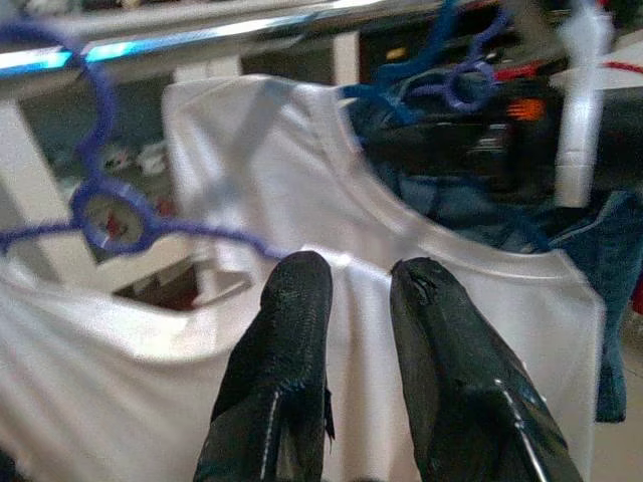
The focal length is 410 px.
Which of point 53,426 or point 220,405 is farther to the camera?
point 53,426

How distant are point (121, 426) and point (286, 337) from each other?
11.10 inches

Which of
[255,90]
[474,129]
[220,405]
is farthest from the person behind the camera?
[255,90]

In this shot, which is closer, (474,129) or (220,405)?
(220,405)

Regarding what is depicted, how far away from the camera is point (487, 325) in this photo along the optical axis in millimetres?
71

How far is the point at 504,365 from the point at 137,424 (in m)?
0.30

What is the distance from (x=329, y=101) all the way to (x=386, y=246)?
0.11 m

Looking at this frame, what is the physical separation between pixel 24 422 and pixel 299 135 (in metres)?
0.27

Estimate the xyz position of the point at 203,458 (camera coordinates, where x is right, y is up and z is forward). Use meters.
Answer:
(-0.017, -0.030, 0.057)

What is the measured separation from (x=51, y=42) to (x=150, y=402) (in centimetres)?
22.7

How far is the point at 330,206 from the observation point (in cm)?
30.9

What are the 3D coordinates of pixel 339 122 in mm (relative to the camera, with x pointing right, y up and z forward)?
(11, 85, 280)

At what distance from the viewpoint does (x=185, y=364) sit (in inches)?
10.28

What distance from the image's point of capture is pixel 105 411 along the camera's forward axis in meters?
0.28

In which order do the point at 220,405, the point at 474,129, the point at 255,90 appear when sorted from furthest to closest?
1. the point at 255,90
2. the point at 474,129
3. the point at 220,405

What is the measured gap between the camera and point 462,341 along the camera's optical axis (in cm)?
6.6

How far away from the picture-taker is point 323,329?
0.07 meters

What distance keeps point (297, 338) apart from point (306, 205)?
24.7 cm

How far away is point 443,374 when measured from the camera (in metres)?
0.06

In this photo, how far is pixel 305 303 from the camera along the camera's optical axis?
0.248 ft

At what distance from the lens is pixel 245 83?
28.9 centimetres

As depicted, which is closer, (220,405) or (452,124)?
(220,405)

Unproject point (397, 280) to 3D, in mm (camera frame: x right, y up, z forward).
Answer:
(17, -8, 91)
